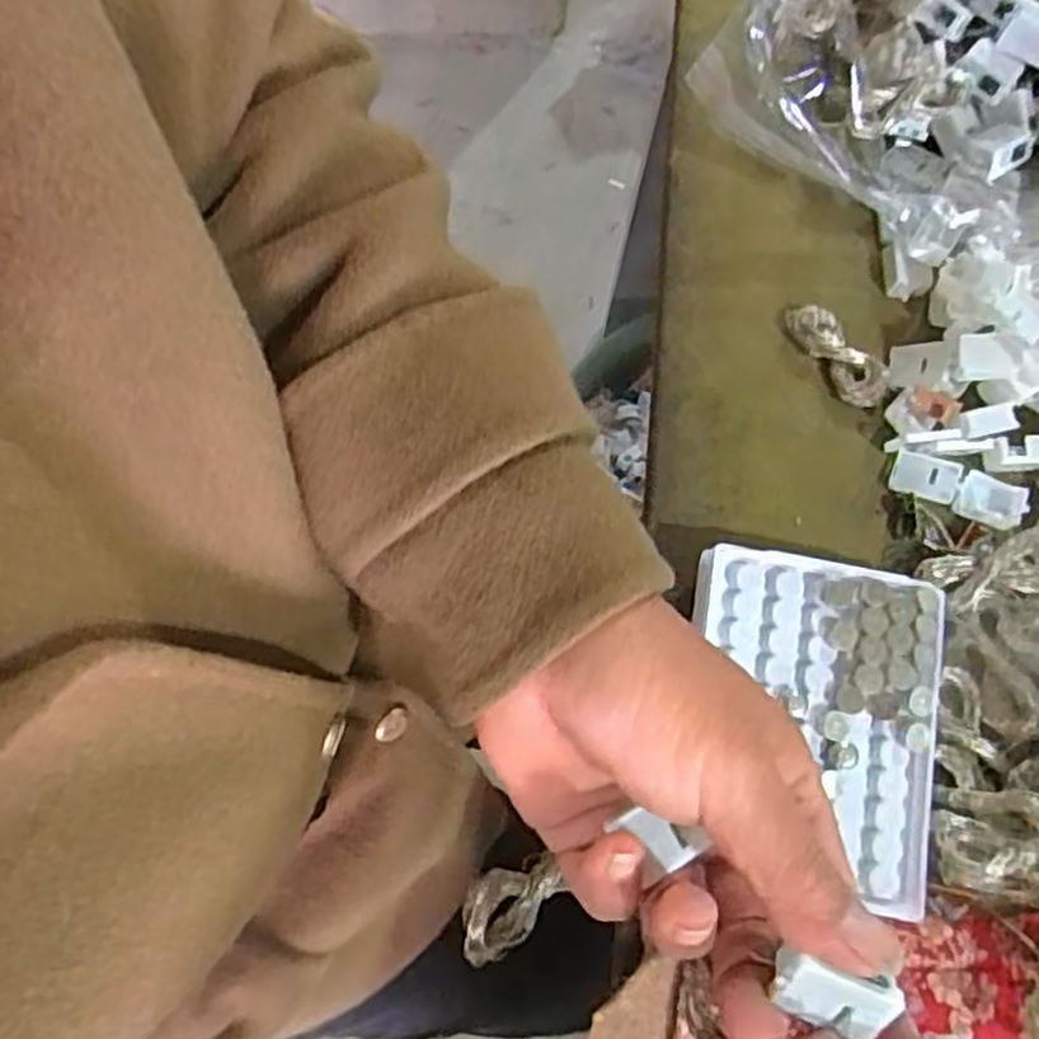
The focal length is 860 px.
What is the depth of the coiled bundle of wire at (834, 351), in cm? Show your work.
Opposite edges: (787, 308), (882, 401)
Real span ~ 6.1 cm
Apparent span = sqrt((882 - 787)**2 + (401 - 308)**2) = 133 px
Depth = focal length * real span / apparent span = 860 * 6.1 / 133 = 39.4 cm
